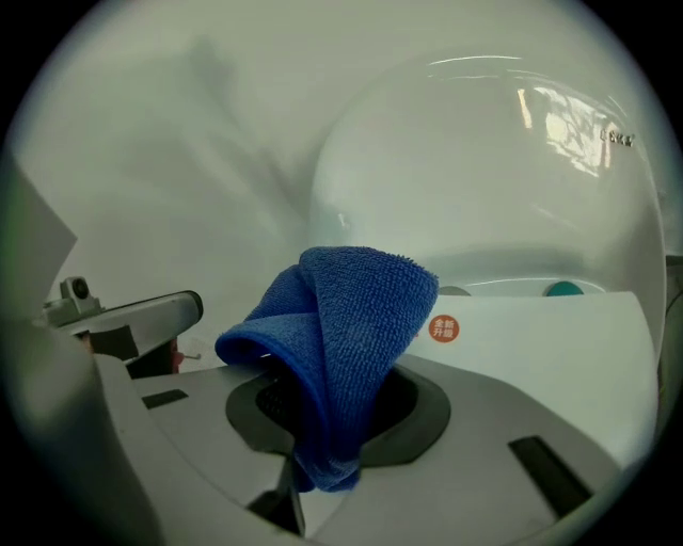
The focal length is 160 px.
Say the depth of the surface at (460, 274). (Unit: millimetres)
137 mm
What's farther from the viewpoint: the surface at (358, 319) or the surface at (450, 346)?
The surface at (450, 346)
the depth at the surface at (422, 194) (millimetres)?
116 mm
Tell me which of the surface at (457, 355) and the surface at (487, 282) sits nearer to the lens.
The surface at (457, 355)
